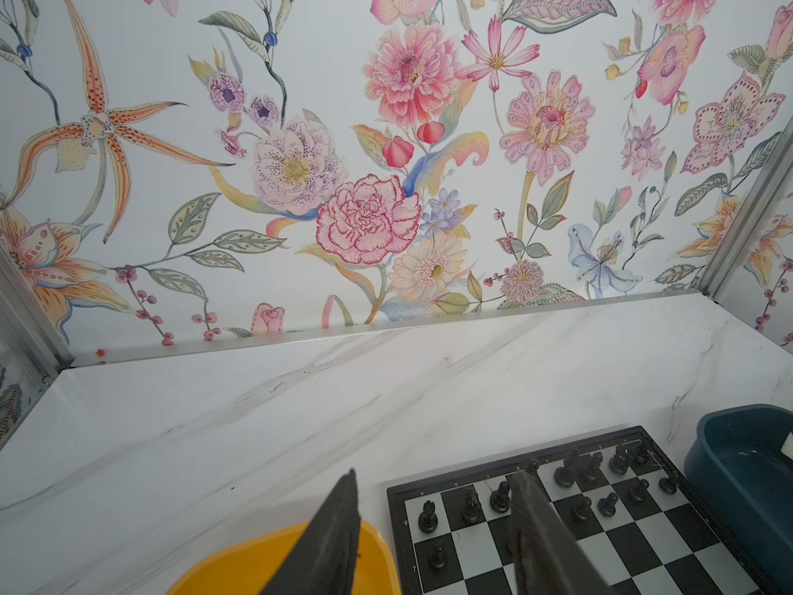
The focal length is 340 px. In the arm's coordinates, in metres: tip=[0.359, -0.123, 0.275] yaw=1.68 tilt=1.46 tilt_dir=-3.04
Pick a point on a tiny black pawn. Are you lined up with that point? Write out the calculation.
Tiny black pawn: at (428, 518)
Spot straight below the gripper: below the image
Offset right in the image ≈ 0.015 m
Offset up in the image ≈ 0.108 m
Image right, in the arm's axes = (cos(yaw), sin(yaw)) = (cos(1.68), sin(1.68)) = (-0.109, 0.994)
Image up, in the arm's axes = (-sin(yaw), cos(yaw)) = (-0.994, -0.109)
Move = offset right × image right + offset up × image up = 0.015 × (-0.109, 0.994) + 0.108 × (-0.994, -0.109) = (-0.109, 0.003) m
Target = tip + move = (0.359, -0.123) + (-0.109, 0.003) = (0.250, -0.120) m
Distance to move = √((-0.109)² + 0.003²) = 0.109 m
Lined up (within 0.02 m)? 0.109 ≥ 0.02, so no
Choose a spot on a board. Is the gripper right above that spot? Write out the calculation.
Board: at (663, 552)
Spot straight below the gripper: below the image
Offset right in the image ≈ 0.233 m
Offset up in the image ≈ 0.093 m
Image right, in the arm's axes = (cos(yaw), sin(yaw)) = (cos(1.68), sin(1.68)) = (-0.109, 0.994)
Image up, in the arm's axes = (-sin(yaw), cos(yaw)) = (-0.994, -0.109)
Move = offset right × image right + offset up × image up = 0.233 × (-0.109, 0.994) + 0.093 × (-0.994, -0.109) = (-0.118, 0.221) m
Target = tip + move = (0.359, -0.123) + (-0.118, 0.221) = (0.241, 0.098) m
Distance to move = √((-0.118)² + 0.221²) = 0.251 m
Lined up (within 0.02 m)? 0.251 ≥ 0.02, so no
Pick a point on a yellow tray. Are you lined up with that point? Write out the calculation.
Yellow tray: at (221, 584)
Spot straight below the gripper: below the image
Offset right in the image ≈ -0.140 m
Offset up in the image ≈ 0.057 m
Image right, in the arm's axes = (cos(yaw), sin(yaw)) = (cos(1.68), sin(1.68)) = (-0.109, 0.994)
Image up, in the arm's axes = (-sin(yaw), cos(yaw)) = (-0.994, -0.109)
Move = offset right × image right + offset up × image up = -0.140 × (-0.109, 0.994) + 0.057 × (-0.994, -0.109) = (-0.041, -0.145) m
Target = tip + move = (0.359, -0.123) + (-0.041, -0.145) = (0.318, -0.268) m
Distance to move = √((-0.041)² + (-0.145)²) = 0.151 m
Lined up (within 0.02 m)? 0.151 ≥ 0.02, so no
